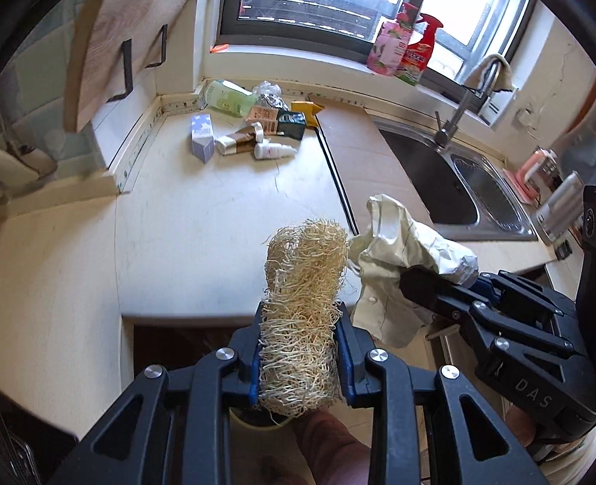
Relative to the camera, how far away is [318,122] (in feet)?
1.544

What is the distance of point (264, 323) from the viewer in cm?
8.7

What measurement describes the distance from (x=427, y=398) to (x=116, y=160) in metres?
0.417

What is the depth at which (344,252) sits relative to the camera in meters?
0.108

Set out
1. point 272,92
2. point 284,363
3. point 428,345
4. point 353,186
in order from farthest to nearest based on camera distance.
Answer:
point 428,345
point 272,92
point 353,186
point 284,363

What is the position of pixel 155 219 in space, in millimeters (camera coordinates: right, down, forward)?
(-187, -31, 277)

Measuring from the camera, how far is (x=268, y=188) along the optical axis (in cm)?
34.3

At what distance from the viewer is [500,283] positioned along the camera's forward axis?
109 mm

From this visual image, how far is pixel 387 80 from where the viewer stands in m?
0.546

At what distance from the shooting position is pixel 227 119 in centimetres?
43.4

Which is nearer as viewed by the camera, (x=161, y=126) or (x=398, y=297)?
(x=398, y=297)

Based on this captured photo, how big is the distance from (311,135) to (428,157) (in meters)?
0.416

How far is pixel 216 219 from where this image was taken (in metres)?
0.296

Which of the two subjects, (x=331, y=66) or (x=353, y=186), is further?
(x=331, y=66)

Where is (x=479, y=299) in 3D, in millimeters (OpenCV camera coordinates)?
(91, 28, 94)

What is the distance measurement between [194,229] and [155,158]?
0.176 m

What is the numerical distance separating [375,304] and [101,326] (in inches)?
10.81

